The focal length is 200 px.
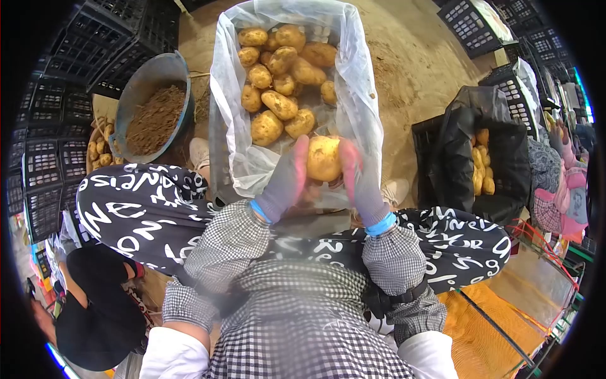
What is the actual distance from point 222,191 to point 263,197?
136 millimetres

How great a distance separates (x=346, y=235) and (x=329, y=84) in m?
0.427

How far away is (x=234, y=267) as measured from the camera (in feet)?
0.915

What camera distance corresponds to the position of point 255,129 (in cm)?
53.8

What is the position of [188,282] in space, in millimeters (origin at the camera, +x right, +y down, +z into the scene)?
(-191, 144, 248)

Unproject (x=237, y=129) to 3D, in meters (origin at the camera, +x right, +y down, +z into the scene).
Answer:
(-0.181, -0.169, 0.470)

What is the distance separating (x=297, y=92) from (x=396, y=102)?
37.3cm

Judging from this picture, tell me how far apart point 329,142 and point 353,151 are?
38 millimetres

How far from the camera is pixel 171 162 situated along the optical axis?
23.98 inches

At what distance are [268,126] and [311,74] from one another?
0.643 feet

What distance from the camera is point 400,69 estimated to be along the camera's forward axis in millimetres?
599

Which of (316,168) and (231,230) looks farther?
(316,168)

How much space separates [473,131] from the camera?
36.3cm

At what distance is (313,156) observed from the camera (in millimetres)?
288

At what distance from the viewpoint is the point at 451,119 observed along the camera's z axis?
15.79 inches

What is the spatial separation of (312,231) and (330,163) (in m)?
0.235

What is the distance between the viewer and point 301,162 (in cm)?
28.4

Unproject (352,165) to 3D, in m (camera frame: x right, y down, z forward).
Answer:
(0.068, -0.042, 0.283)

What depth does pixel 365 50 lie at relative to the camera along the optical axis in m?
0.329
